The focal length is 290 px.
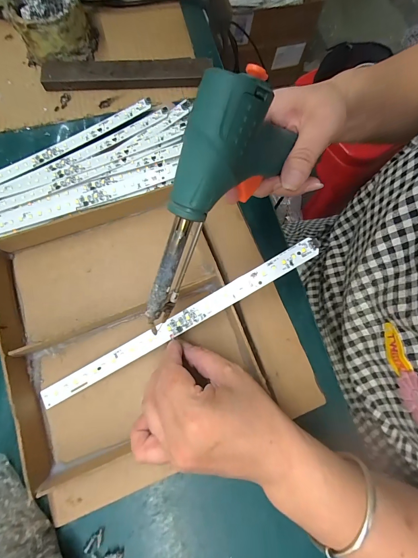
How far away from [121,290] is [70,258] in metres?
0.07

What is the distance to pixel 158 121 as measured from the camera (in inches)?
12.61

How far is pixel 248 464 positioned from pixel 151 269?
0.616ft

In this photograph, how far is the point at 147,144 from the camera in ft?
1.00

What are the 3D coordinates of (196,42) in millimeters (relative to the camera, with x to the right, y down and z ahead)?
(-17, -316, 367)

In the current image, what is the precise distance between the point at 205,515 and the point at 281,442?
119 millimetres

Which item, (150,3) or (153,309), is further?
(150,3)

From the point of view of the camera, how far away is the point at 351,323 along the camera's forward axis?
25.2cm

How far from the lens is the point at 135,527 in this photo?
0.876 feet

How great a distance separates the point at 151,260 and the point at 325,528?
252 millimetres

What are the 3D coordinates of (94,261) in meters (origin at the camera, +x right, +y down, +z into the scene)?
(-0.122, -0.020, 0.309)

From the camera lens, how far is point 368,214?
246 millimetres

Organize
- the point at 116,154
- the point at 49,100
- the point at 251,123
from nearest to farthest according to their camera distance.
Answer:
the point at 251,123 < the point at 116,154 < the point at 49,100

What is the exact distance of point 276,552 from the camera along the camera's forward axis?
26.4 cm

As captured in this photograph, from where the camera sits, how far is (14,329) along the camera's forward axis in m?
0.28

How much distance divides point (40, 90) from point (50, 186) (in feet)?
0.48

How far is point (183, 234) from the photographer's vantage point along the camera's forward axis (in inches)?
7.76

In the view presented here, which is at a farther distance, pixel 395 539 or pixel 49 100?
pixel 49 100

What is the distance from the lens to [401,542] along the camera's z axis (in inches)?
8.11

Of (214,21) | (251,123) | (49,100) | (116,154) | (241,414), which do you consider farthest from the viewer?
(214,21)

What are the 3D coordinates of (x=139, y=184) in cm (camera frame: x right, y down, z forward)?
(-7.3, -10.0, 29.8)

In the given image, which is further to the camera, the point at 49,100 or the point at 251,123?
the point at 49,100

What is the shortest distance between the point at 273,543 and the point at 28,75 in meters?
0.56
